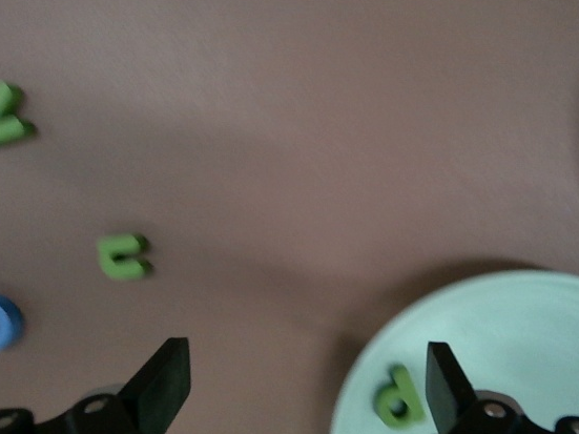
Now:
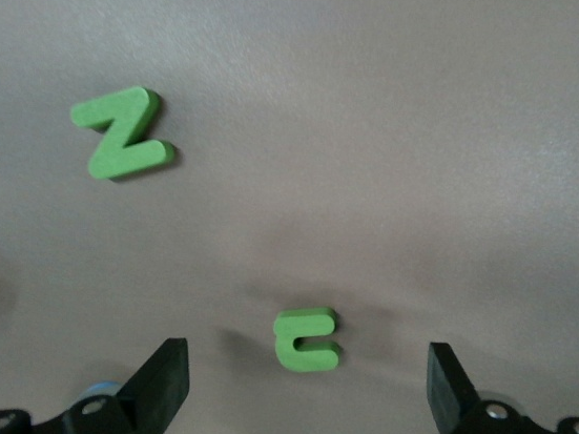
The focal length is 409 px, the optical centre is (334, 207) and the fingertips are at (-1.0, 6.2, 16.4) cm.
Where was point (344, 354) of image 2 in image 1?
[151, 268]
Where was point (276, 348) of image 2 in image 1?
[100, 262]
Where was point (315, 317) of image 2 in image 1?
[125, 240]
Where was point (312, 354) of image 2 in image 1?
[126, 267]
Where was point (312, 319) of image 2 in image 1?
[123, 242]
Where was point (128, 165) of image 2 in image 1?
out of view
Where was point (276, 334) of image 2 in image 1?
[99, 252]
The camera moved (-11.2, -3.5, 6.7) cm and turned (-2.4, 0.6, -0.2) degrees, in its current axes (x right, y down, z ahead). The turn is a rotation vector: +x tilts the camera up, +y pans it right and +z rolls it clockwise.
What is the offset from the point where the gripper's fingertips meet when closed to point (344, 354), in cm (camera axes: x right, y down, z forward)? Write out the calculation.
Match in image 1: (151, 268)
Lens distortion: small
Without the rotation = (151, 268) rotated by (2.4, -0.6, 0.2) degrees = (147, 250)
Disparity in x = 147 - 344 = -197 px
Pixels from centre = 147 - 334 = -187 px
Depth = (focal length * move right - pixels from centre * move ahead) / disparity = (409 * (-11.2) - (-187) * 6.7) / (-197) = (-4580.8 - (-1252.9)) / (-197) = -3327.9 / (-197) = 16.9 cm
Right of the camera = (x - centre x) * depth / focal length = (344 - 334) * 16.9 / 409 = 0.4 cm
Down from the camera = (y - centre y) * depth / focal length = (354 - 207) * 16.9 / 409 = 6.1 cm
From the fingertips = (right, down, depth) - fingertips = (0.4, 6.1, 16.9) - (-1.0, 6.2, 16.4) = (1.4, -0.1, 0.5) cm
If I closed now, would that point be between the fingertips? yes
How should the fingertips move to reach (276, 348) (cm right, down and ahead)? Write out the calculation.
Match in image 1: (100, 262)
Lens distortion: small
Without the rotation = (100, 262) rotated by (2.4, -0.6, 0.2) degrees = (95, 244)
Disparity in x = 95 - 276 = -181 px
Pixels from centre = 95 - 334 = -239 px
Depth = (focal length * move right - pixels from centre * move ahead) / disparity = (409 * (-11.2) - (-239) * 6.7) / (-181) = (-4580.8 - (-1601.3)) / (-181) = -2979.5 / (-181) = 16.5 cm
Right of the camera = (x - centre x) * depth / focal length = (276 - 334) * 16.5 / 409 = -2.3 cm
Down from the camera = (y - centre y) * depth / focal length = (348 - 207) * 16.5 / 409 = 5.7 cm
From the fingertips = (right, down, depth) - fingertips = (-2.3, 5.7, 16.5) - (-1.0, 6.2, 16.4) = (-1.3, -0.5, 0.1) cm
If I closed now, would that point be between the fingertips? yes
